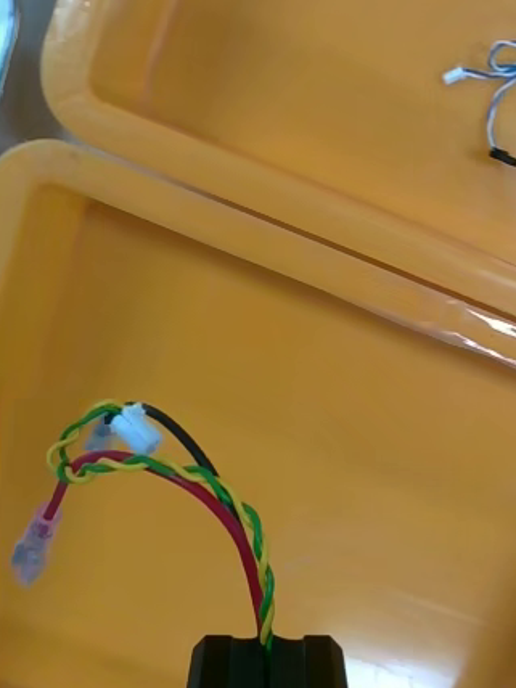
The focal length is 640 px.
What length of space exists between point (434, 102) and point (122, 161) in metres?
0.141

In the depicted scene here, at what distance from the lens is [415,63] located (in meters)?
0.270

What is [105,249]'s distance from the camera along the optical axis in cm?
29.1

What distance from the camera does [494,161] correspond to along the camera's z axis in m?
0.279

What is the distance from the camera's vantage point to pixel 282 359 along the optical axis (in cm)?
30.2

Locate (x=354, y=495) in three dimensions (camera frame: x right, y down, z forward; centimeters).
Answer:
(4.9, 7.6, 31.8)

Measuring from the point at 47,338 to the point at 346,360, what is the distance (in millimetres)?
141

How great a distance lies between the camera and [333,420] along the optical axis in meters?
0.309

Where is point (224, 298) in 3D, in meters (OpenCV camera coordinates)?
(-0.016, -0.021, 0.296)

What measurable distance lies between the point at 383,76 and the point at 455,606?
0.877ft

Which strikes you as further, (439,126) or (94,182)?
(439,126)

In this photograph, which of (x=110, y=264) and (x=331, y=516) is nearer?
(x=110, y=264)

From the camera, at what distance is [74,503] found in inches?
12.64

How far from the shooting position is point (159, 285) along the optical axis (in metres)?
0.295

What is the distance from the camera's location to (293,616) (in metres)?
0.335

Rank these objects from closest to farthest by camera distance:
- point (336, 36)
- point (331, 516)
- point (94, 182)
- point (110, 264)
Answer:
point (94, 182)
point (336, 36)
point (110, 264)
point (331, 516)

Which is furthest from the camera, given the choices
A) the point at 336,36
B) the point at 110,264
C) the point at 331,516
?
the point at 331,516

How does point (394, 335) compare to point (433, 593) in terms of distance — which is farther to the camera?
point (433, 593)

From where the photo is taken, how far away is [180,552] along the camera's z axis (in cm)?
32.7

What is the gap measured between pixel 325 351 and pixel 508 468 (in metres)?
0.111

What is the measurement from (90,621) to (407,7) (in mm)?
335

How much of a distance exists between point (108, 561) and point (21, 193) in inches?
7.74

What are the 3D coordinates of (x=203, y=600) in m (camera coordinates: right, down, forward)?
(-0.029, 0.135, 0.333)
